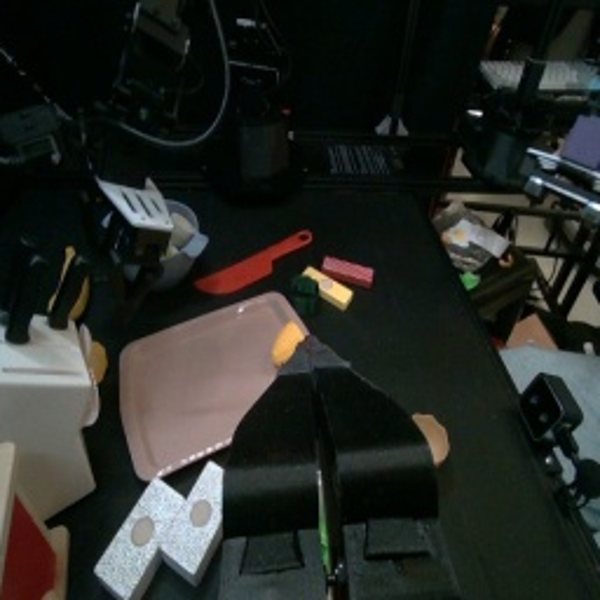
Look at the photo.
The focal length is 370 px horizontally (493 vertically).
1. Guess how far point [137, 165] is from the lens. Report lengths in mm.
336
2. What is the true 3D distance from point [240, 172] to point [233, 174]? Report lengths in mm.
16
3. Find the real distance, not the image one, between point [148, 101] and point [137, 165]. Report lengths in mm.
44
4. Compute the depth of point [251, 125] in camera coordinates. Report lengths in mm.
655
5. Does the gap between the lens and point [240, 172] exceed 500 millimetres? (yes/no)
yes
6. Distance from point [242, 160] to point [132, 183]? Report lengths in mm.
371
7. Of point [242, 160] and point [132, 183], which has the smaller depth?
point [132, 183]
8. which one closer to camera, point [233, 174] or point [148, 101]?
point [148, 101]
